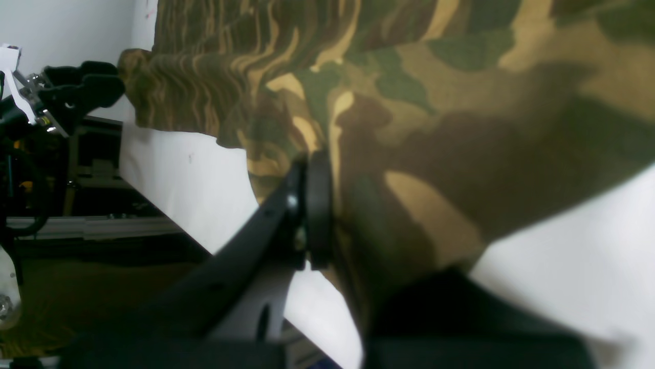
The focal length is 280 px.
What's the camera depth reading for the spot at pixel 103,29? around 61.8 centimetres
How far from the camera would you say the spot at pixel 59,42 is? around 58.8 centimetres
Does the spot at pixel 71,15 sit beyond the 110 centimetres mark from the camera? no
Which of the spot at pixel 26,26 and the spot at pixel 593,251 is at the front, depth-wise? the spot at pixel 593,251
Looking at this photo, what's the depth of the spot at pixel 57,30? around 58.1 centimetres
Say the depth of the spot at pixel 18,34. around 55.1 centimetres
